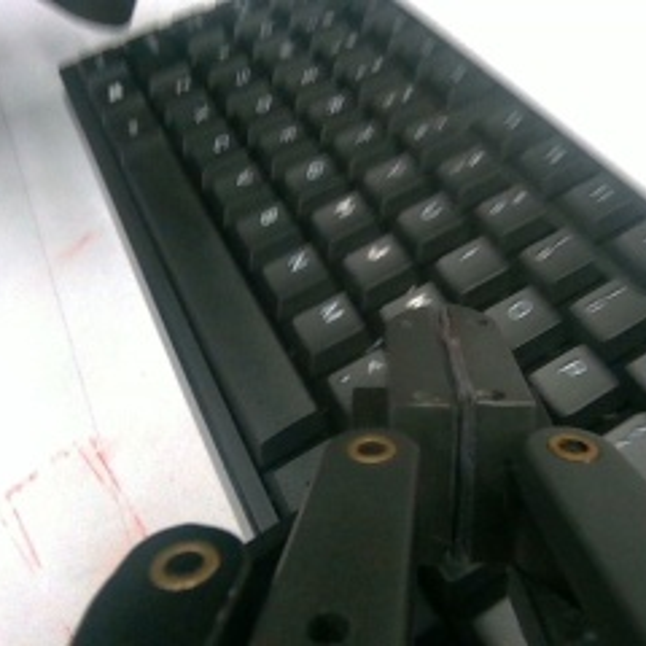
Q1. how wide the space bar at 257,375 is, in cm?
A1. It's about 1.7 cm across.

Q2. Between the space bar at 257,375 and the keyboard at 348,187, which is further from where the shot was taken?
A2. The farther one is the keyboard.

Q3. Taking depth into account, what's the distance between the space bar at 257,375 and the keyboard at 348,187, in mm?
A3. Close to 62 mm.

